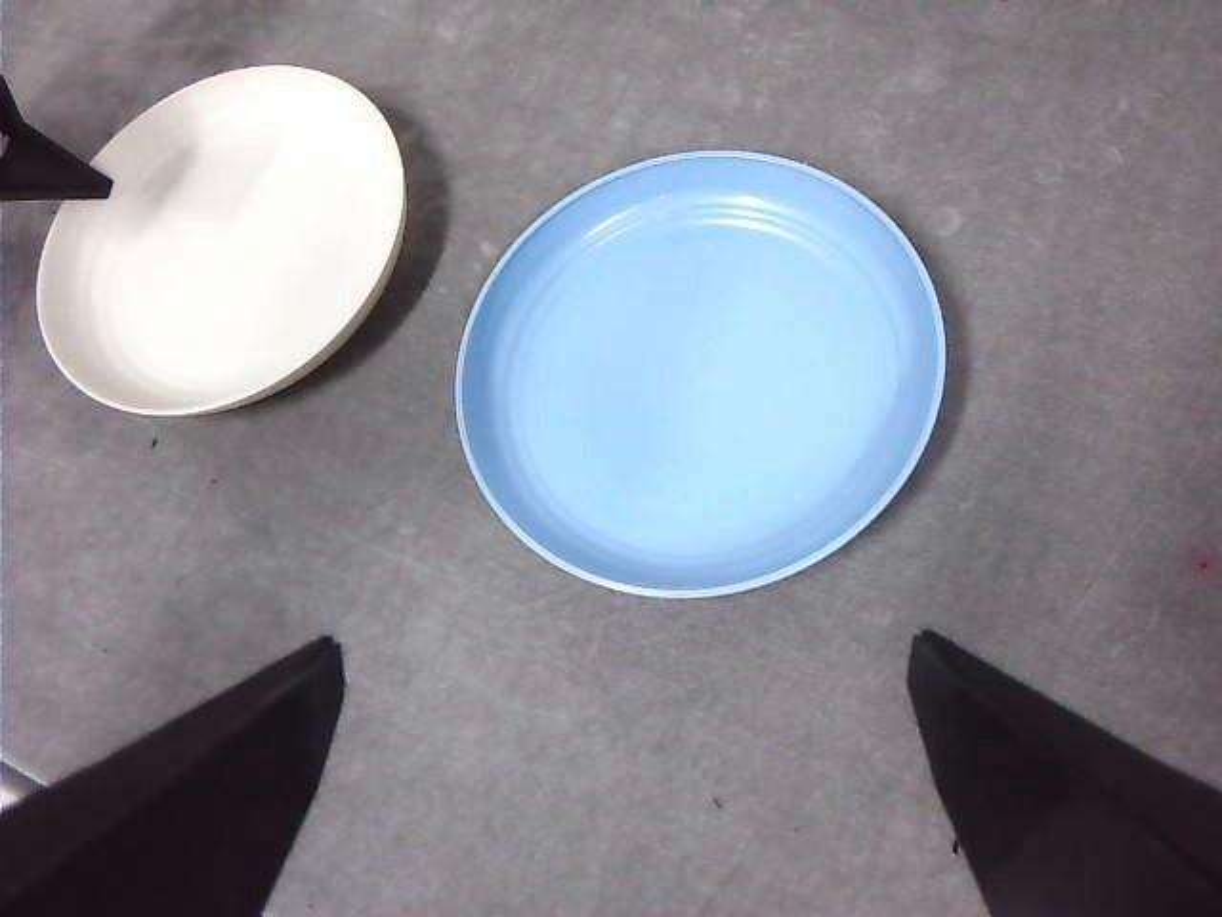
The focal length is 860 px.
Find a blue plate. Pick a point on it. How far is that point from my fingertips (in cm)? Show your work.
Where the fingertips would meet: pixel (633, 662), depth ≈ 12.3 cm
Blue plate: pixel (697, 373), depth ≈ 37.2 cm
Forward = object depth - fingertip depth = 37.2 - 12.3 = 24.9 cm
Right of the fingertips ≈ 3.0 cm
Down from the fingertips ≈ -6.5 cm
Total distance = √(forward² + right² + down²) = √(24.9² + 3.0² + (-6.5)²) = 25.9 cm
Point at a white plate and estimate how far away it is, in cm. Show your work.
Position in the image: (212, 237)
Edge pixels: (80, 388), (369, 99)
Size in pixels = √((369 - 80)² + (388 - 99)²) = 409 px
Physical size ≈ 19.9 cm
Depth = focal length · physical size / size in pixels = 860 · 19.9 / 409 = 41.8 cm
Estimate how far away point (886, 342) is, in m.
0.35
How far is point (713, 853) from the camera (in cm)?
30.9
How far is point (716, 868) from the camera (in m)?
0.31
